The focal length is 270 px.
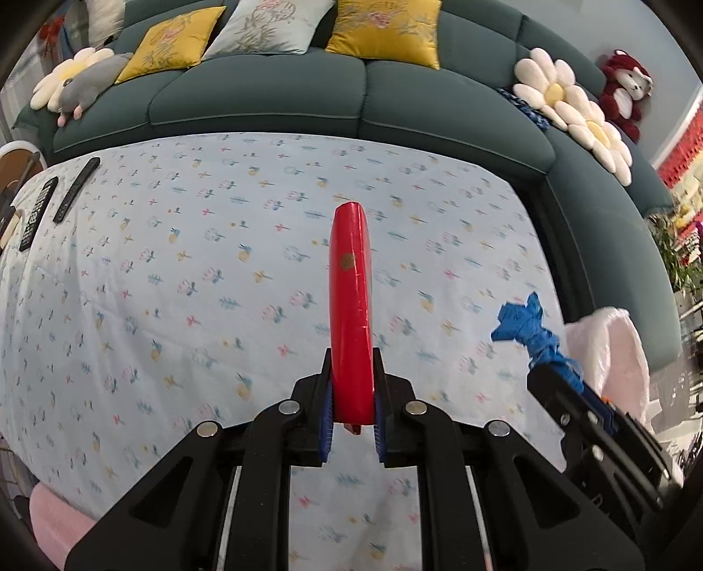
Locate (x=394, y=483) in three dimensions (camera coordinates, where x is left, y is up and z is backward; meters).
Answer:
(-0.036, -0.169, -0.184)

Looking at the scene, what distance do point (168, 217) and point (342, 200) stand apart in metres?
0.22

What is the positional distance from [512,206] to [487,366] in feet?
0.89

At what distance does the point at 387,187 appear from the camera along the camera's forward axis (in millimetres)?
338

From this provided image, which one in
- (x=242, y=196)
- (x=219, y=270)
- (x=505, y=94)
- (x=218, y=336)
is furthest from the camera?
(x=505, y=94)

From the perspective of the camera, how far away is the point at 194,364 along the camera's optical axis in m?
0.20

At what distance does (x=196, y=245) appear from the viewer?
0.26m

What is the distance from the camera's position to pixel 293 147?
1.160 ft

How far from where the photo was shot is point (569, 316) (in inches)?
24.98

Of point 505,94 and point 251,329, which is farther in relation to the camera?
point 505,94

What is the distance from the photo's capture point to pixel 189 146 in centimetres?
33.4

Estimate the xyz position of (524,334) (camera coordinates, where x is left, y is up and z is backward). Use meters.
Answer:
(-0.097, -0.028, -0.129)

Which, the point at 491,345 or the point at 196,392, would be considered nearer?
the point at 196,392

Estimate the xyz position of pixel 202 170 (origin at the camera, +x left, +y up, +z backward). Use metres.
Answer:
(0.210, 0.161, -0.312)

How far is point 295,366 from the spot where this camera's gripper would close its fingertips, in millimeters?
109

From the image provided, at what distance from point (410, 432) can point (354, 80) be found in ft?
2.83

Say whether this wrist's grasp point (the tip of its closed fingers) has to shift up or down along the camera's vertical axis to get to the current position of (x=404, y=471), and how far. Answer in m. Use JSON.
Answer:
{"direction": "down", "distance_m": 0.124}

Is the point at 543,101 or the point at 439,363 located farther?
the point at 543,101

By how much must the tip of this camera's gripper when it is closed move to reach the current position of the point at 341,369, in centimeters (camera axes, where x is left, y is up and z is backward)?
(0.4, 0.5, 3.7)

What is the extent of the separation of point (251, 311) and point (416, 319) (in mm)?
158

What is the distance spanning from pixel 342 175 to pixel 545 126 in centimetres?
101.7

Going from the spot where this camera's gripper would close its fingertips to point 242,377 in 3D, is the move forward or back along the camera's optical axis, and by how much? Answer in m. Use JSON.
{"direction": "forward", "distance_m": 0.078}

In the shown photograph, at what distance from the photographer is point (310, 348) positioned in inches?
9.08

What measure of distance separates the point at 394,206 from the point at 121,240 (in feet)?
1.17

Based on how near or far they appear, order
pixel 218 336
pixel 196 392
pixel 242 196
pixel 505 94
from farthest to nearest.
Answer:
1. pixel 505 94
2. pixel 242 196
3. pixel 218 336
4. pixel 196 392

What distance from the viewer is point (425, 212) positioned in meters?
0.33

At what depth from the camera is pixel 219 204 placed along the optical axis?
0.29 m
